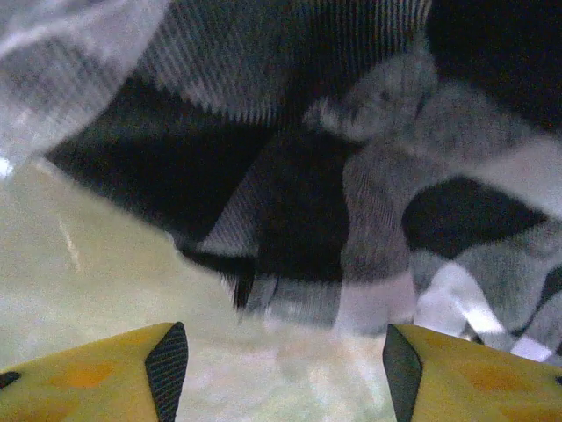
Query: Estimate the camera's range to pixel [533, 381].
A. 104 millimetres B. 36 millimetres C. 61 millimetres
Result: C.
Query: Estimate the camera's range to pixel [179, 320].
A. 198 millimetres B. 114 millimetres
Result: B.
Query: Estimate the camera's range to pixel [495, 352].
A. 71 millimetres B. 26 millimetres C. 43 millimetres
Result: A.
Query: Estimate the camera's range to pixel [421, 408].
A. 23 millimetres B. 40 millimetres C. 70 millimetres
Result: C.
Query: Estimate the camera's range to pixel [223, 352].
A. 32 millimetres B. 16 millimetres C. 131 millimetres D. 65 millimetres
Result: C.
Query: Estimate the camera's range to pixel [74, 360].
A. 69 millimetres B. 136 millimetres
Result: A.
